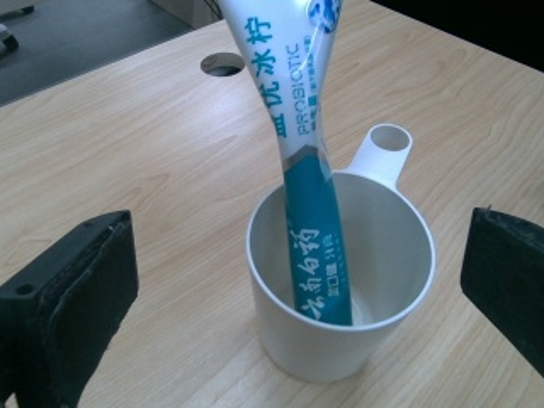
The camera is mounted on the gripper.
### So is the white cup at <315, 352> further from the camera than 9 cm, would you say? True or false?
true

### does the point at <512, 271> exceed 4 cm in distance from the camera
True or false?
true

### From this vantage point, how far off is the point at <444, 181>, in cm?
~30.1 cm

